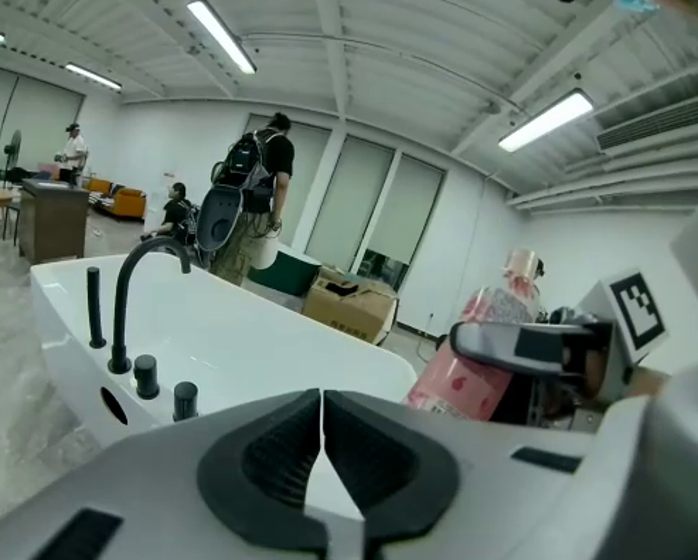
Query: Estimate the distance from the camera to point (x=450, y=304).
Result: The depth at point (x=450, y=304) is 3.41 meters.
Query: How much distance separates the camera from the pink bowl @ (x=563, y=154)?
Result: I can't find the pink bowl in this picture.
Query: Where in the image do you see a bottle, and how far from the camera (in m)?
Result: (x=453, y=384), 0.13 meters
